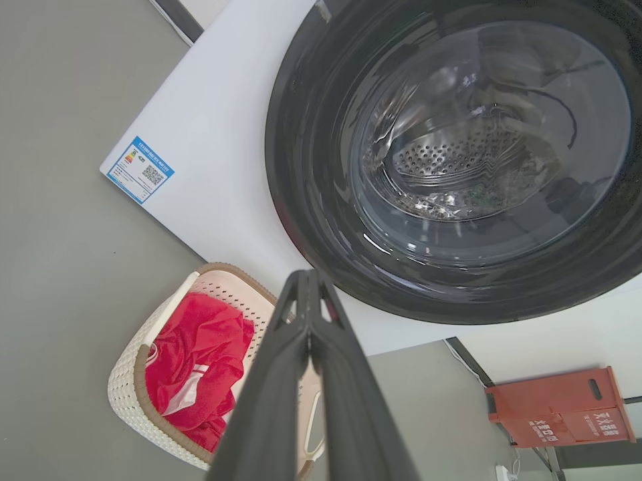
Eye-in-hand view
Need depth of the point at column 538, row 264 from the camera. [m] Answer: 0.469m or so.
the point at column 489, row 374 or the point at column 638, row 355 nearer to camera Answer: The point at column 638, row 355 is closer.
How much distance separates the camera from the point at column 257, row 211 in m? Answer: I'd estimate 0.538m.
